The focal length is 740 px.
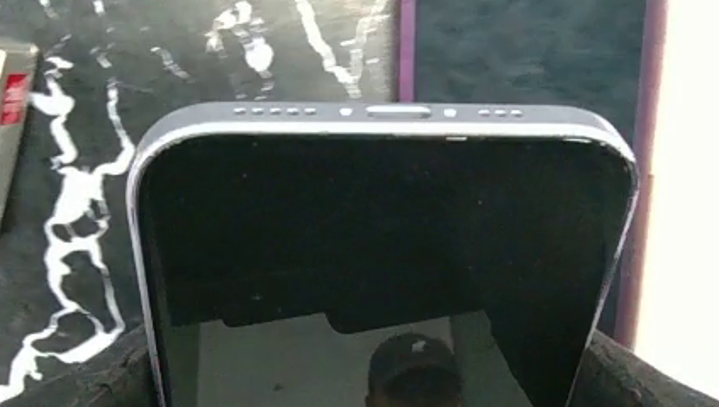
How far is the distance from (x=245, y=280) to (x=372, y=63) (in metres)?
0.12

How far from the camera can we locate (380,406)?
0.12 meters

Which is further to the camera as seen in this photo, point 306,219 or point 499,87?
point 499,87

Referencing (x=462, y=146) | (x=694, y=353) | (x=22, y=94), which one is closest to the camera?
(x=462, y=146)

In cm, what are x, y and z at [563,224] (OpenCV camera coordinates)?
(2.9, 0.3, 10.2)

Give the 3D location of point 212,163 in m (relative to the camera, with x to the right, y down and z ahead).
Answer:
(-0.019, -0.005, 0.094)

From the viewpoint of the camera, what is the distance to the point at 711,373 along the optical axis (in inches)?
9.28

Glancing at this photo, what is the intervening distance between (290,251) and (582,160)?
0.04m

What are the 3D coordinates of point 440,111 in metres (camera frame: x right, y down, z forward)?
(0.011, -0.012, 0.098)

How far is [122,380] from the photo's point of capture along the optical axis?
0.11m

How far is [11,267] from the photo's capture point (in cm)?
20.7

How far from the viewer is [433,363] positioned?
114mm

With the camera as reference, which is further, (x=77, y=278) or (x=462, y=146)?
(x=77, y=278)

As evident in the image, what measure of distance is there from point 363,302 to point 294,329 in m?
0.01

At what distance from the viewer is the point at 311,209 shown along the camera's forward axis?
9.8 cm

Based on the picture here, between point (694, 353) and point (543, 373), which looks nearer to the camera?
point (543, 373)

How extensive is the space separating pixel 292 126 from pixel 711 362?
202 millimetres

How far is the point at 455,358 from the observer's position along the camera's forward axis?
0.11 metres

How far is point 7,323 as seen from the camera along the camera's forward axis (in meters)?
0.21

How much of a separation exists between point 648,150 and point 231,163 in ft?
0.52

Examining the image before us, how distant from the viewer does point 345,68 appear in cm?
20.7

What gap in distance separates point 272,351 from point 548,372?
44 mm

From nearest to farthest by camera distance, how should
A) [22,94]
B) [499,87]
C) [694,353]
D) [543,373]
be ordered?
[543,373]
[22,94]
[499,87]
[694,353]
